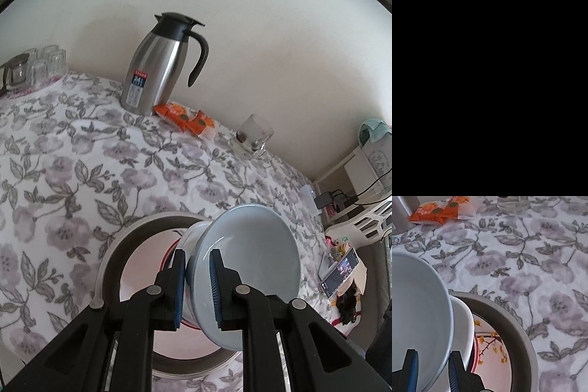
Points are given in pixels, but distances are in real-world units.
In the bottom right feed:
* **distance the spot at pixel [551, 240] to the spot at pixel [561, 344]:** 20.8 centimetres.
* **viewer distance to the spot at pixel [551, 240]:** 38.4 centimetres.
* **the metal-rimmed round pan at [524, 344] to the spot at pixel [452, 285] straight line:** 19.0 centimetres.
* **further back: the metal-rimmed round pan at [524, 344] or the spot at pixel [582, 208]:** The spot at pixel [582, 208].
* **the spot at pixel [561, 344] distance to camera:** 27.0 centimetres.
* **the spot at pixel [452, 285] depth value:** 35.7 centimetres.
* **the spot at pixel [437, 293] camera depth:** 13.0 centimetres.
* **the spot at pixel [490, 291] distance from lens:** 33.8 centimetres.
